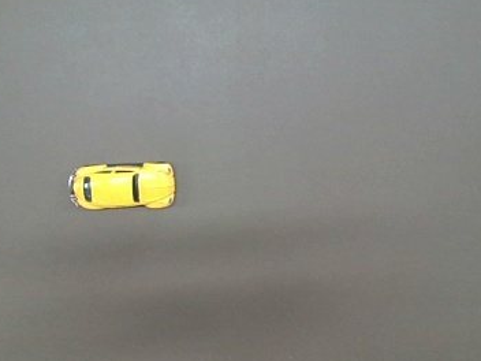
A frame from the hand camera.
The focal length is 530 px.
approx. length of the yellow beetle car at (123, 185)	10.8 cm
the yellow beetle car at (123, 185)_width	4.3 cm
